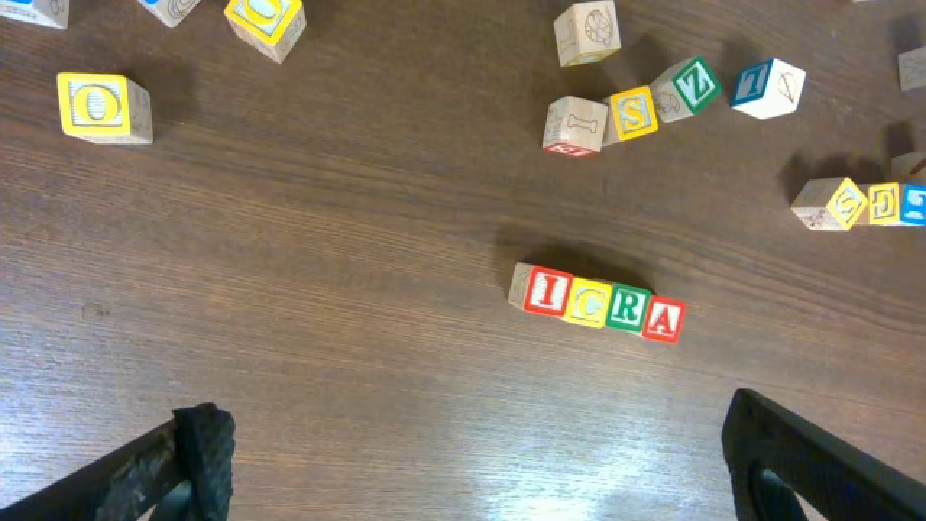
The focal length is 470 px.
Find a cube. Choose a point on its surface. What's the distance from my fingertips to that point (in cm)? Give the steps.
Where the fingertips would meet: pixel (458, 428), depth ≈ 9.5 cm
Cube: pixel (586, 29), depth ≈ 29.7 cm
Ahead = object depth - fingertip depth = 29.7 - 9.5 = 20.2 cm
Right of the fingertips ≈ 7.9 cm
Down from the fingertips ≈ -18.1 cm
Straight-line distance = √(ahead² + right² + down²) = √(20.2² + 7.9² + (-18.1)²) = 28.2 cm
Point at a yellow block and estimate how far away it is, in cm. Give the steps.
Location: (589, 294)
Opposite edges: (583, 324), (592, 282)
Size in the image = √((592 - 583)² + (324 - 282)²) = 43 px
Actual size ≈ 2.9 cm
Distance from the camera = focal length · actual size / size in the image = 470 · 2.9 / 43 = 31.7 cm
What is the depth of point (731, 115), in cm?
36.4
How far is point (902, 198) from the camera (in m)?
0.373
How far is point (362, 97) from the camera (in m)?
0.297
